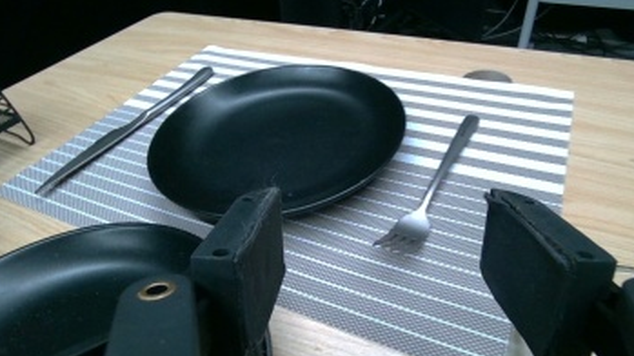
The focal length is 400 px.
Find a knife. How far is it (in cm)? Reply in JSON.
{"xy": [102, 146], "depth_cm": 36.8}
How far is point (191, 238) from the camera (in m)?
0.232
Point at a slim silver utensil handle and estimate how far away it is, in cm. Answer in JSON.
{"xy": [469, 126], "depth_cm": 34.2}
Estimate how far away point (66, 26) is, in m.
1.080
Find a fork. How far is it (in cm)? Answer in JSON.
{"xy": [404, 238], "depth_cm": 26.4}
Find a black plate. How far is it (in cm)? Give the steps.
Pixel: (295, 128)
Endpoints: (150, 147), (403, 135)
Size in the image = √((403 - 150)² + (147 - 135)²) = 253 px
Real size ≈ 20.5 cm
Depth = focal length × real size / size in the image = 400 × 20.5 / 253 = 32.4 cm
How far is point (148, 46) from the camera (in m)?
0.548
